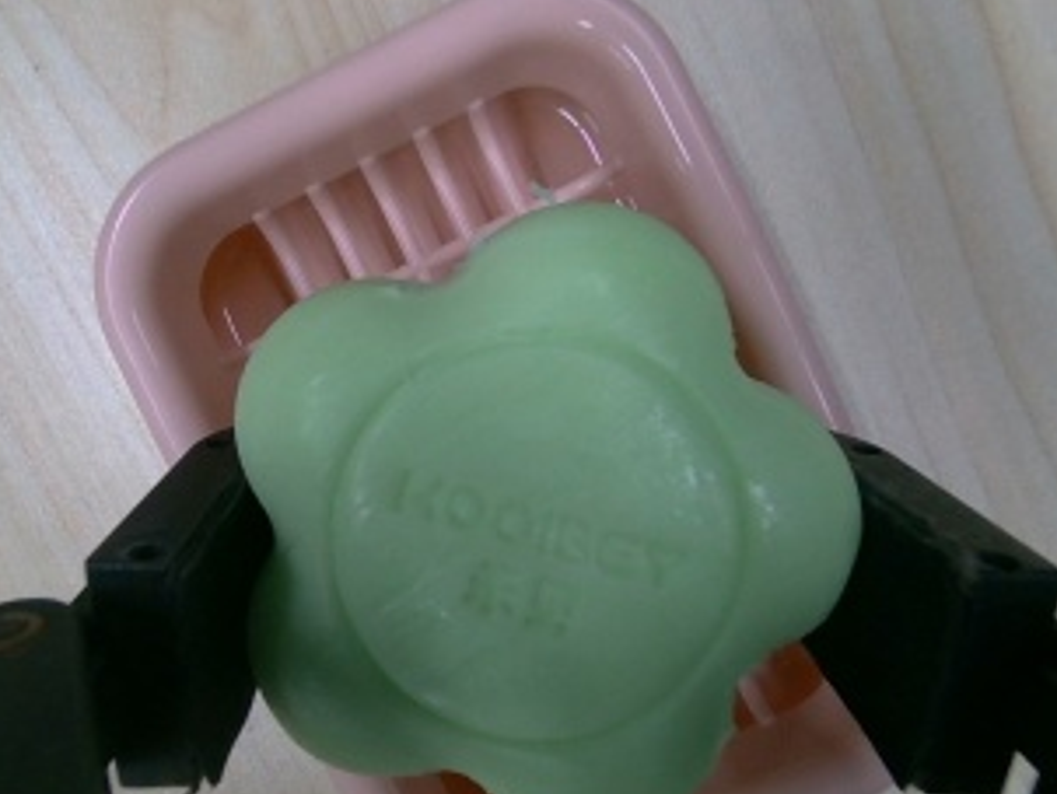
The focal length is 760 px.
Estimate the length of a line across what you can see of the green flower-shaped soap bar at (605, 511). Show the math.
Physical size ≈ 5.9 cm
Opposite edges: (253, 645), (819, 431)
Apparent size = √((819 - 253)² + (645 - 431)²) = 605 px
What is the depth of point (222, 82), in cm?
13.2
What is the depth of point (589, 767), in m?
0.070
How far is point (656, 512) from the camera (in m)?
0.066
